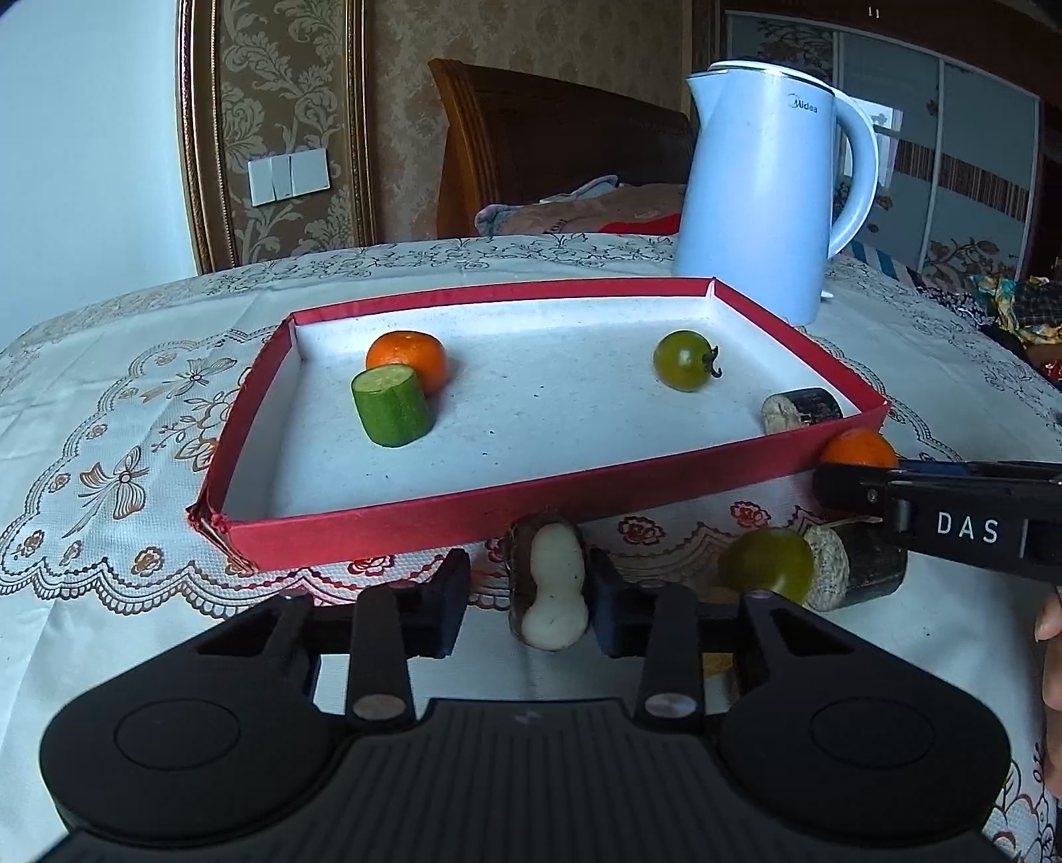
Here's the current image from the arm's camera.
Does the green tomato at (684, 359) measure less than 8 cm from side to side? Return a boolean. true
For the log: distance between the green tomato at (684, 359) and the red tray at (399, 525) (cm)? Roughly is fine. About 18 cm.
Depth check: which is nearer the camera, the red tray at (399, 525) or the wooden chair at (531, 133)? Going with the red tray.
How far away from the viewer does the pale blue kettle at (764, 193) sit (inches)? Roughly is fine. 14 in from the camera.
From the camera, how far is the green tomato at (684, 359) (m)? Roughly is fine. 0.26 m or so.
